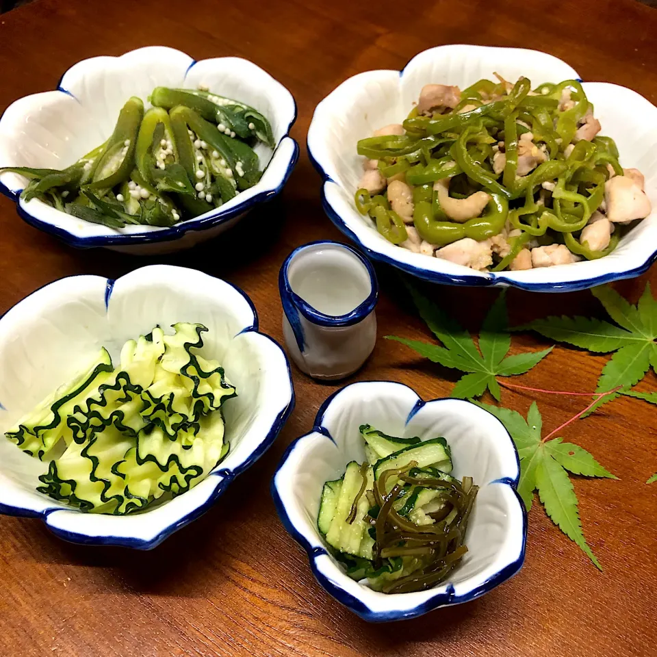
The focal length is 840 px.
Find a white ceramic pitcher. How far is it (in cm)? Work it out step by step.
Pixel: (328, 308)
Edges: (324, 241), (333, 379)
Apparent span = √((333 − 324)² + (379 − 241)²) = 138 px
True span ≈ 6.2 cm
Distance from the camera = focal length × true span / apparent span = 840 × 6.2 / 138 = 37.7 cm
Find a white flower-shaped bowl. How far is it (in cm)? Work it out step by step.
Pixel: (469, 459)
Edges: (290, 445), (524, 539)
Apparent span = √((524 − 290)² + (539 − 445)²) = 252 px
True span ≈ 9.6 cm
Distance from the camera = focal length × true span / apparent span = 840 × 9.6 / 252 = 32.0 cm
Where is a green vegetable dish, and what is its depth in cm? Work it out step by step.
Pixel: (501, 176)
Edges: (365, 168), (642, 187)
Apparent span = √((642 − 365)² + (187 − 168)²) = 278 px
True span ≈ 13.6 cm
Distance from the camera = focal length × true span / apparent span = 840 × 13.6 / 278 = 41.1 cm
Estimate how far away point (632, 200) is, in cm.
39.8
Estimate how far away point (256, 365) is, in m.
0.342
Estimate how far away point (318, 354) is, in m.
0.376
